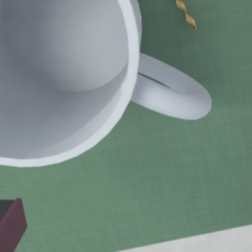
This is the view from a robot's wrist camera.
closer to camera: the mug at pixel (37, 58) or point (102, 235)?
mug at pixel (37, 58)
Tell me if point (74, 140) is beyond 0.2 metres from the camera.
No.
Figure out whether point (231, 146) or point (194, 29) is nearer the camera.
point (194, 29)
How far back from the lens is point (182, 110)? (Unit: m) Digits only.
0.109
